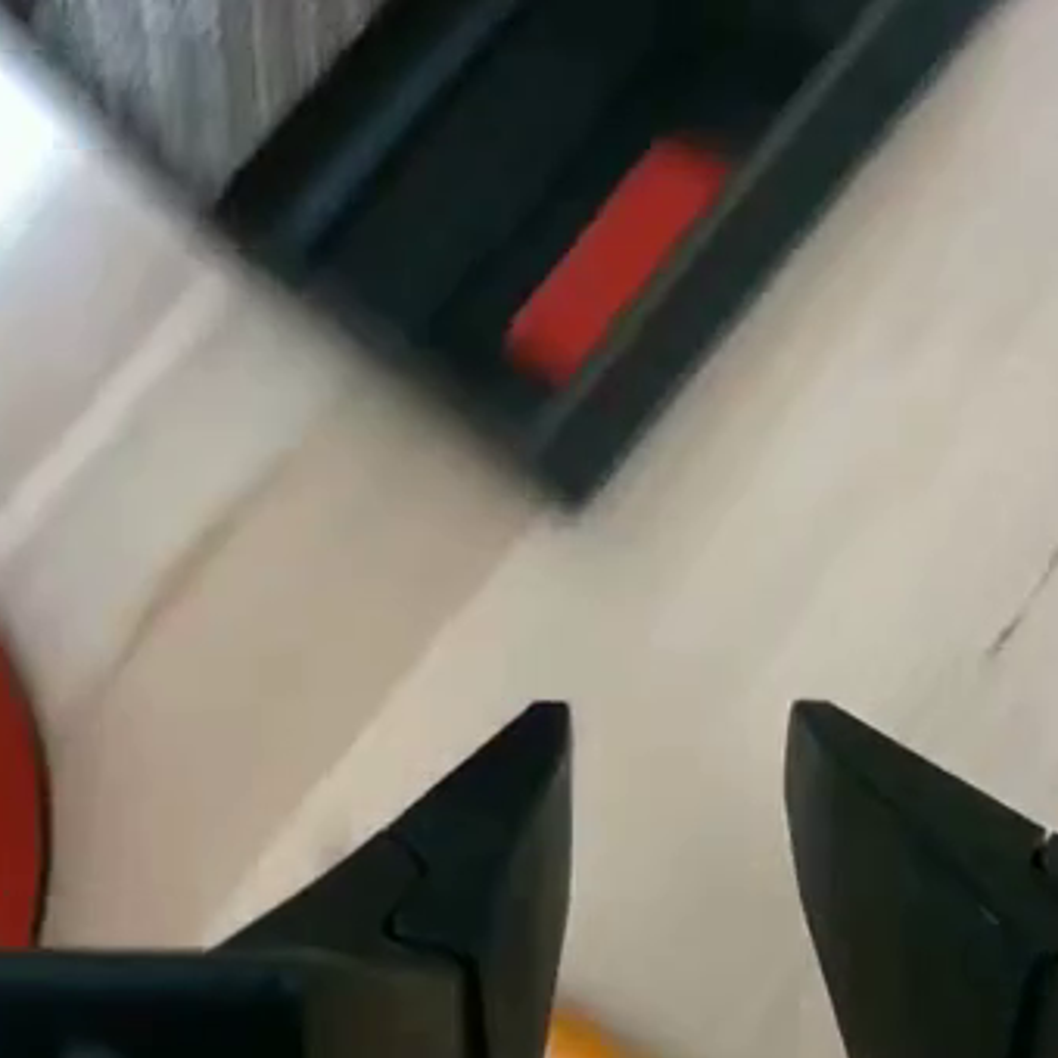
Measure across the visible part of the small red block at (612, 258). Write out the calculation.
Real span ~ 5.3 cm
Opposite edges: (522, 369), (703, 147)
Span in the image = sqrt((703 - 522)**2 + (369 - 147)**2) = 286 px
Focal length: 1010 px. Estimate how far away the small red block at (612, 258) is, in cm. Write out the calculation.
Depth = focal length * real span / span in the image = 1010 * 5.3 / 286 = 18.7 cm
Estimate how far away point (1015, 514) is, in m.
0.165
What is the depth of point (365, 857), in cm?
6.9
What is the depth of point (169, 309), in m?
0.212
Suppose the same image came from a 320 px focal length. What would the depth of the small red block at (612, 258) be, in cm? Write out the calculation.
Depth = focal length * real span / span in the image = 320 * 5.3 / 286 = 5.9 cm
